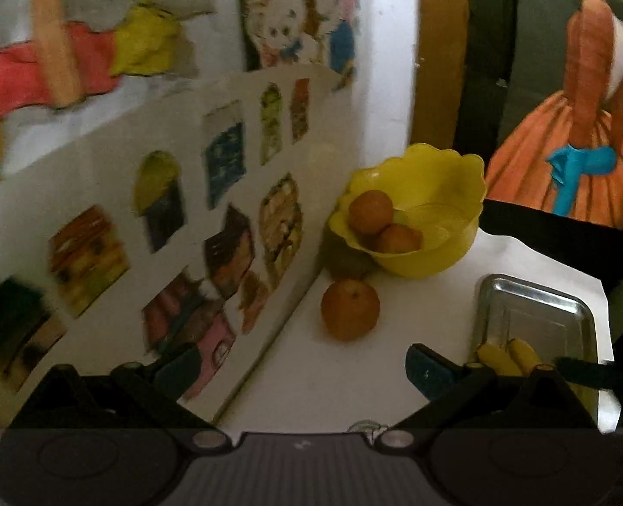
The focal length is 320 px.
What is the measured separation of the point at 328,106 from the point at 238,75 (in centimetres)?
17.4

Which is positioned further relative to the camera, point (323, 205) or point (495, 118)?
point (495, 118)

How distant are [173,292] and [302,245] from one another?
0.20m

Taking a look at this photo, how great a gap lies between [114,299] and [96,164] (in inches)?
3.10

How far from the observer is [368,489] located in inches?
1.65

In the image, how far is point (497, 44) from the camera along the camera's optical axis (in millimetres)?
490

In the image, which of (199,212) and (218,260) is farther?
(218,260)

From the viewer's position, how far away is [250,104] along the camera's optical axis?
0.22 m

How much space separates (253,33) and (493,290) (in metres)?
0.43

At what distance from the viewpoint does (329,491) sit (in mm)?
42

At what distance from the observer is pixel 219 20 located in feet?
0.54

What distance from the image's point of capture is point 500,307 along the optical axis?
39.2cm

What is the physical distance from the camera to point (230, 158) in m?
0.22

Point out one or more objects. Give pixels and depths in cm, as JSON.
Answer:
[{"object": "white counter", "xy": [322, 379], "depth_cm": 33.1}]

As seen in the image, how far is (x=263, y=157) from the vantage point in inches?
10.46

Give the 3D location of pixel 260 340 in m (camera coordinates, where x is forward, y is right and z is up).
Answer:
(0.342, -0.056, -0.096)

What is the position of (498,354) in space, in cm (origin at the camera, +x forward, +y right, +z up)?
(30.5, 21.3, -11.2)

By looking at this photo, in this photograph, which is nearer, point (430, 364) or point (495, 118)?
point (430, 364)
